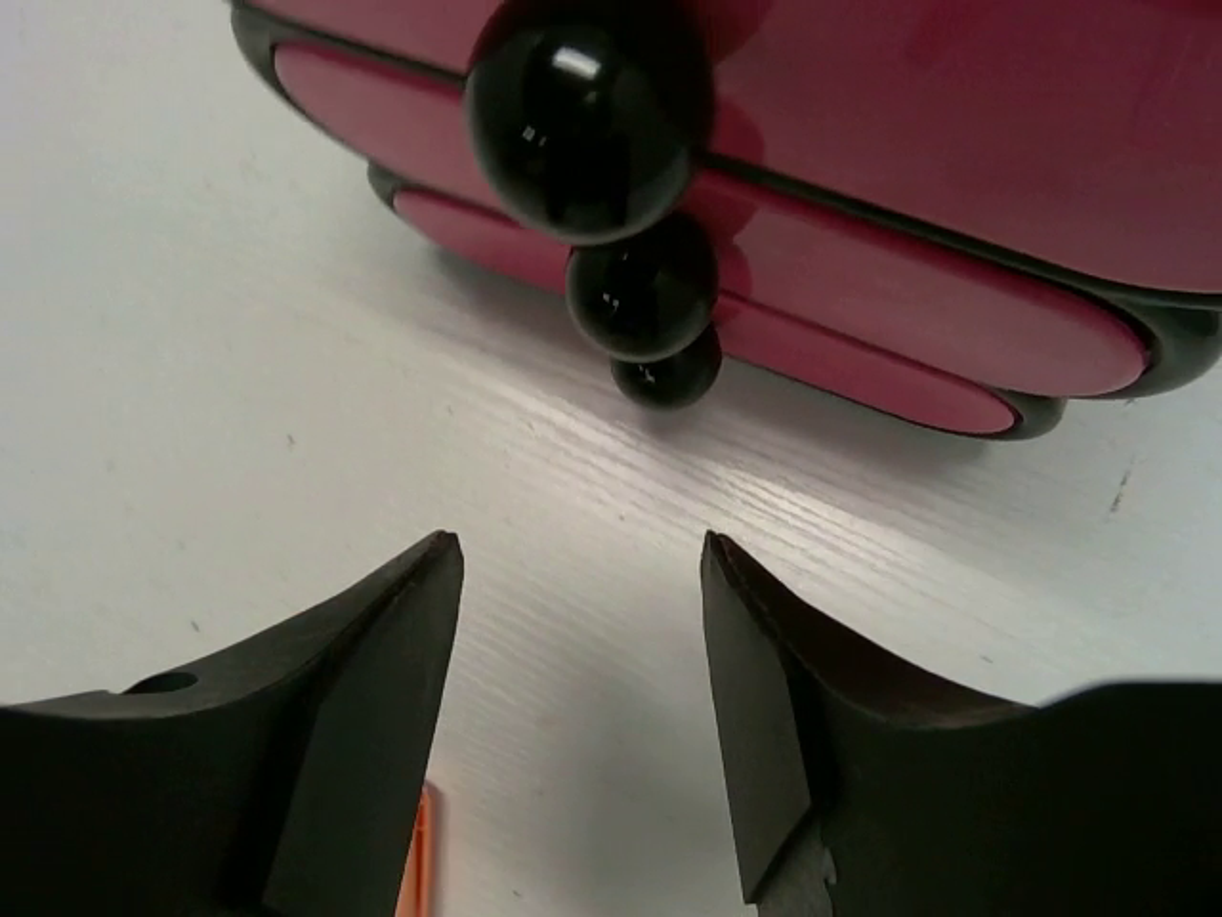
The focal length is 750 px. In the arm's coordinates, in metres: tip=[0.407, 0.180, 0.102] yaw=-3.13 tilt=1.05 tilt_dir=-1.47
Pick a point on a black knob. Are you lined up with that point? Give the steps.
Black knob: pixel (587, 90)
Going straight down, the gripper lands at: (633, 565)
Gap right in the image ≈ 0.015 m, after correcting for the viewing angle (in raw pixels, the point is left of the landing spot)
Gap up in the image ≈ 0.048 m
Image right, in the arm's axes = (cos(yaw), sin(yaw)) = (cos(-3.13), sin(-3.13)) = (-1.000, -0.012)
Image up, in the arm's axes = (-sin(yaw), cos(yaw)) = (0.012, -1.000)
Move = gap right · image right + gap up · image up = 0.015 · (-1.000, -0.012) + 0.048 · (0.012, -1.000) = (-0.014, -0.048) m
New position = tip + move = (0.407, 0.180) + (-0.014, -0.048) = (0.393, 0.132) m
Distance to move = √((-0.014)² + (-0.048)²) = 0.050 m
Lined up (within 0.02 m)? 0.050 ≥ 0.02, so no
